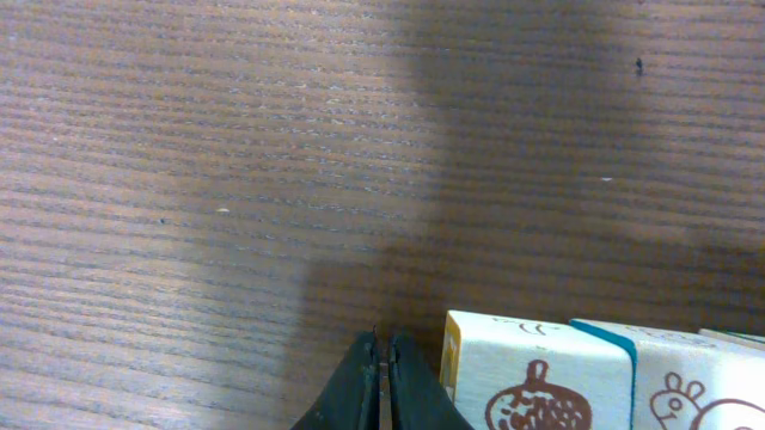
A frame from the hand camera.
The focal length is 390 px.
<question>What's the distance to the snail-picture block at column 534, row 375 from the camera position?</question>
<answer>7.2cm</answer>
<question>How far are the tips of the gripper jaws from the snail block at column 718, row 335?</question>
<answer>8.0cm</answer>
<question>How much do the fingers need to go left or right to get in line with the snail-picture block at column 534, row 375?</question>
<answer>2.9cm to the right</answer>
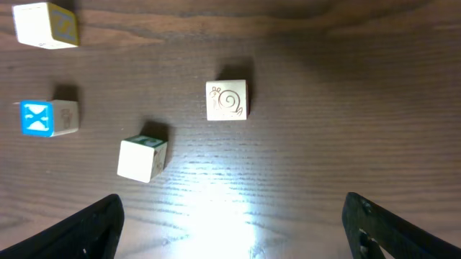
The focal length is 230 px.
<question>What's the distance to the cyan-marked block at column 48, row 117 from the camera position?</question>
<answer>19.8cm</answer>
<question>How far are the tips of the gripper jaws from the snail-picture block at column 226, row 91?</question>
<answer>10.1cm</answer>
<question>How much do the fingers need to go left or right to get in line with the cyan-marked block at column 48, row 117?</question>
<answer>15.4cm to the left</answer>
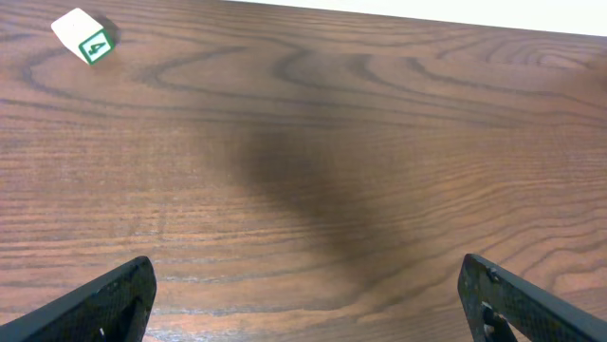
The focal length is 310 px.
<question>What's the distance to the cube from the camera position?</question>
<answer>26.9cm</answer>
<question>How much do the fingers need to go left or right to get in line with the cube?</question>
<answer>19.4cm to the left</answer>
